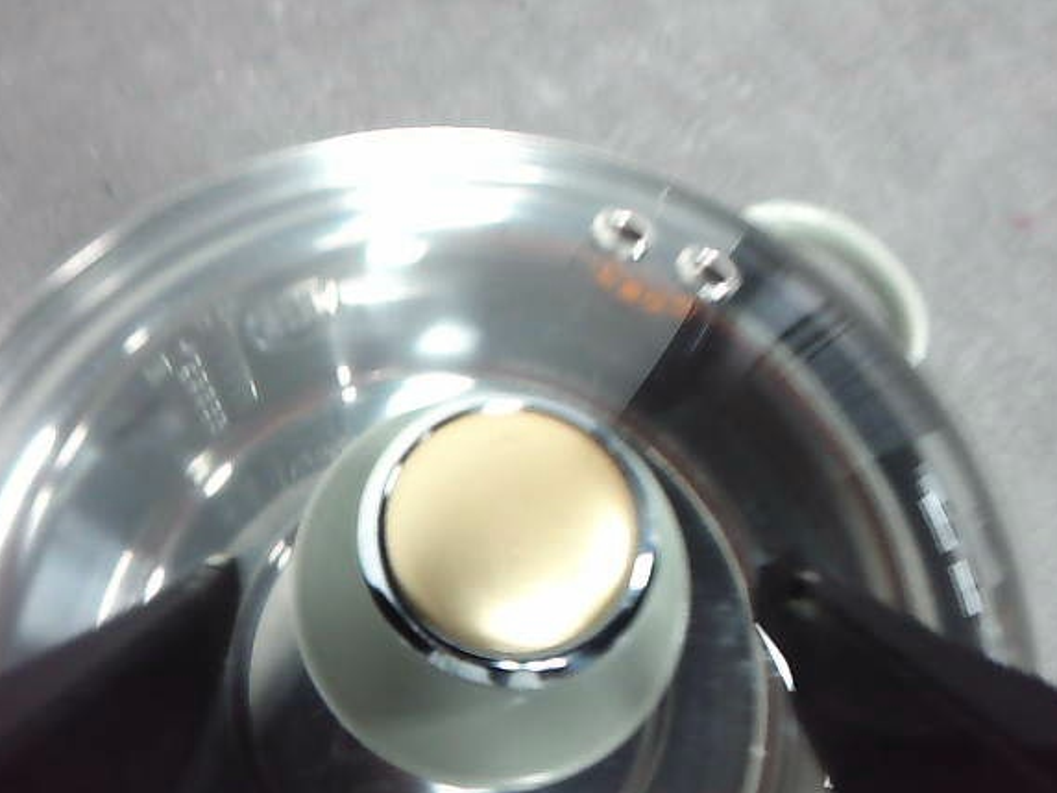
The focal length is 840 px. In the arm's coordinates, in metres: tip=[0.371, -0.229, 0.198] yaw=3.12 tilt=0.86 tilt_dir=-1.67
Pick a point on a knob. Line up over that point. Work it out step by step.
Knob: at (509, 531)
Where the gripper would land: (503, 581)
Gap right in the picture ≈ 0.001 m
Gap up in the picture ≈ 0.005 m
Picture right, in the arm's axes = (cos(yaw), sin(yaw)) = (cos(3.12), sin(3.12)) = (-1.000, 0.022)
Picture up, in the arm's axes = (-sin(yaw), cos(yaw)) = (-0.022, -1.000)
Move = gap right × picture right + gap up × picture up = 0.001 × (-1.000, 0.022) + 0.005 × (-0.022, -1.000) = (-0.001, -0.005) m
Target = tip + move = (0.371, -0.229) + (-0.001, -0.005) = (0.370, -0.234) m
Length of the move = √((-0.001)² + (-0.005)²) = 0.005 m
Lined up before the move (within 0.02 m)? 0.005 < 0.02, so yes
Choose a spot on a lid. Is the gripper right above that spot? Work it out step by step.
Lid: at (270, 320)
Where the gripper would land: (503, 581)
Gap right in the picture ≈ -0.055 m
Gap up in the picture ≈ 0.083 m
Picture right, in the arm's axes = (cos(yaw), sin(yaw)) = (cos(3.12), sin(3.12)) = (-1.000, 0.022)
Picture up, in the arm's axes = (-sin(yaw), cos(yaw)) = (-0.022, -1.000)
Move = gap right × picture right + gap up × picture up = -0.055 × (-1.000, 0.022) + 0.083 × (-0.022, -1.000) = (0.053, -0.084) m
Target = tip + move = (0.371, -0.229) + (0.053, -0.084) = (0.424, -0.313) m
Length of the move = √(0.053² + (-0.084)²) = 0.099 m
Lined up (within 0.02 m)? 0.099 ≥ 0.02, so no
